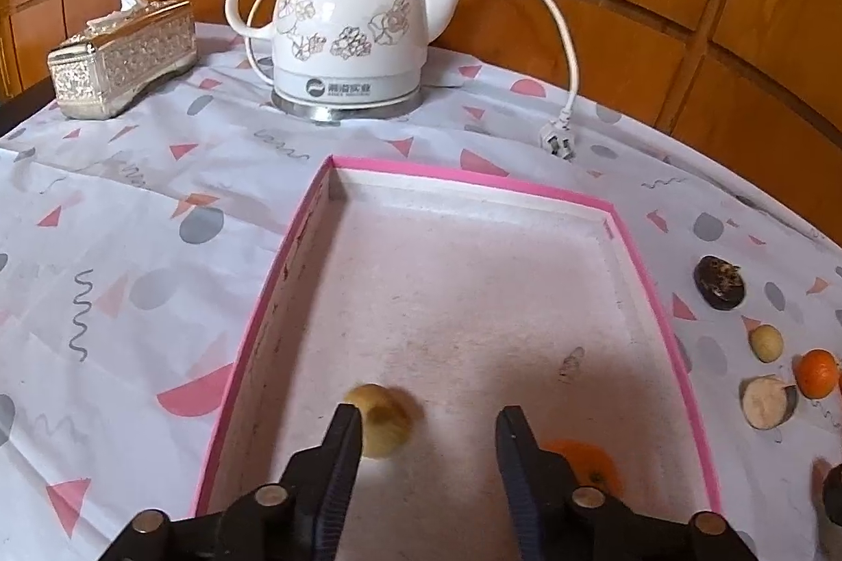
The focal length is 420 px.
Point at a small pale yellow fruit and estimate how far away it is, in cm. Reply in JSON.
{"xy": [386, 425], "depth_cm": 14.0}
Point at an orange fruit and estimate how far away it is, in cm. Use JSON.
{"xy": [592, 468], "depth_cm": 12.6}
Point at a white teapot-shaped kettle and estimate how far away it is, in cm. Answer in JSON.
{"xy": [355, 20], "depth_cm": 27.3}
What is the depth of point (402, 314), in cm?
20.1
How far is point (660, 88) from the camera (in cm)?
37.5
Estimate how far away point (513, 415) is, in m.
0.111
